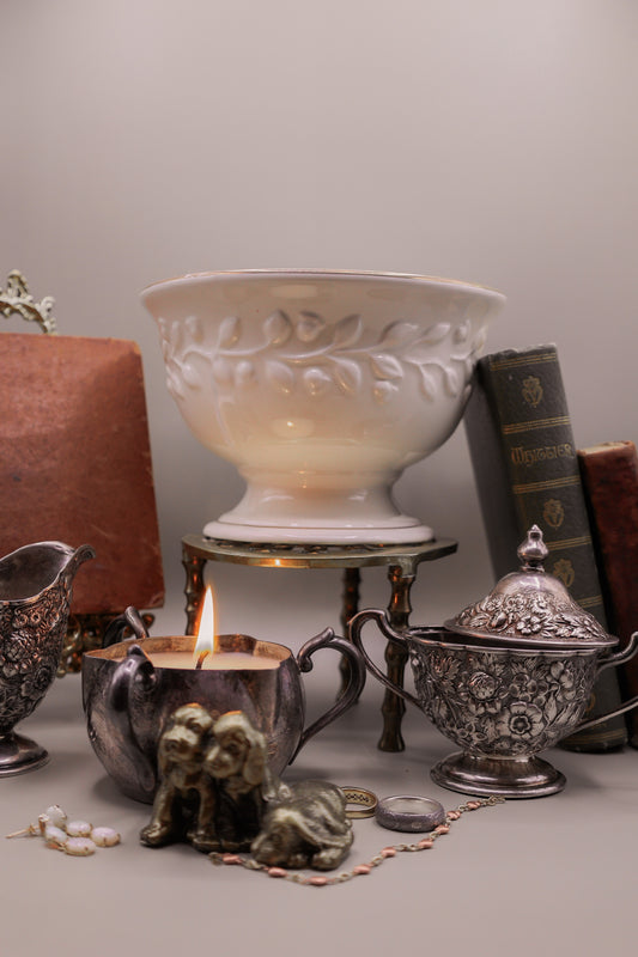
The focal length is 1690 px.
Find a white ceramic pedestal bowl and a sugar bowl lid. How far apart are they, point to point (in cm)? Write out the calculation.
White ceramic pedestal bowl: at (319, 391), depth ~ 83.0 cm
Sugar bowl lid: at (530, 609), depth ~ 75.9 cm
Gap across the image ~ 13.9 cm
Depth gap = 83.0 - 75.9 = 7.1 cm
Total distance = sqrt(gap across the image**2 + depth gap**2) = sqrt(13.9**2 + 7.1**2) = 15.6 cm
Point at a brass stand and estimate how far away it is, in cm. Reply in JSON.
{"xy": [328, 559], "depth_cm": 82.2}
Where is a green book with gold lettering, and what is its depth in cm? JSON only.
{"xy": [536, 492], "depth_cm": 85.3}
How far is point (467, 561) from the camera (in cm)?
109.7
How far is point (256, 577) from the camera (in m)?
1.11
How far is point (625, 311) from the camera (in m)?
1.08
